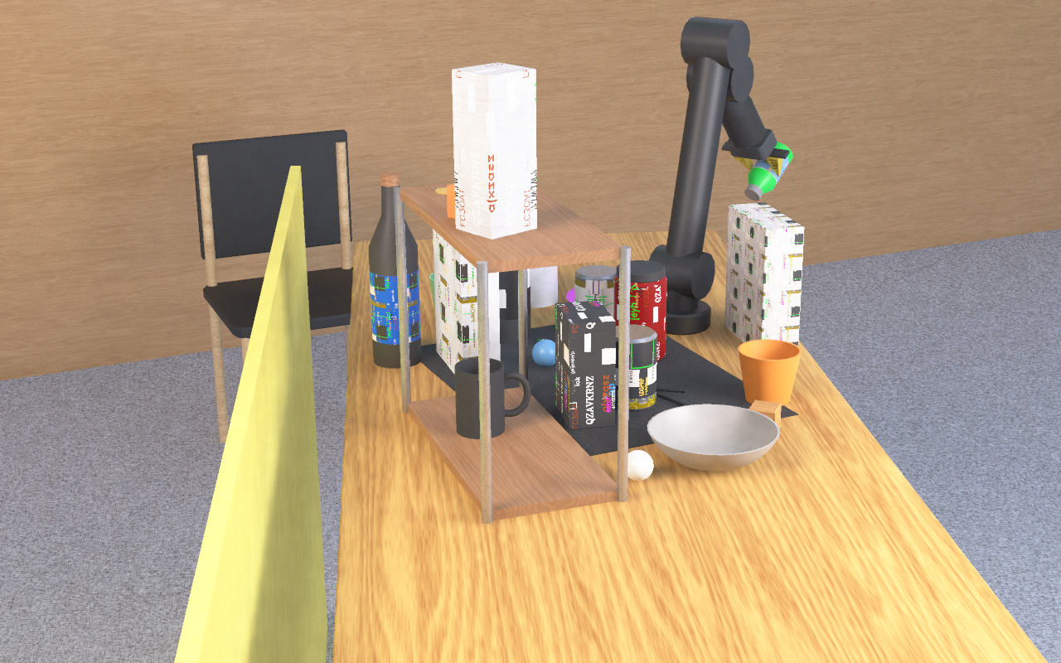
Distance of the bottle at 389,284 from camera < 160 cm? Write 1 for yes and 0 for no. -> 0
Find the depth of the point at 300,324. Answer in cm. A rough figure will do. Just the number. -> 286
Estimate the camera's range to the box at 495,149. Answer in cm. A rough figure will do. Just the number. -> 186
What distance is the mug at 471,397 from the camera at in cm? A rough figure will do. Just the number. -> 210
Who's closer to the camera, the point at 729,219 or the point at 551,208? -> point at 551,208
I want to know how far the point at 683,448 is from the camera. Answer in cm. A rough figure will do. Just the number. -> 211
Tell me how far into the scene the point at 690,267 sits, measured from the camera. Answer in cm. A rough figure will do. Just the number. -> 252
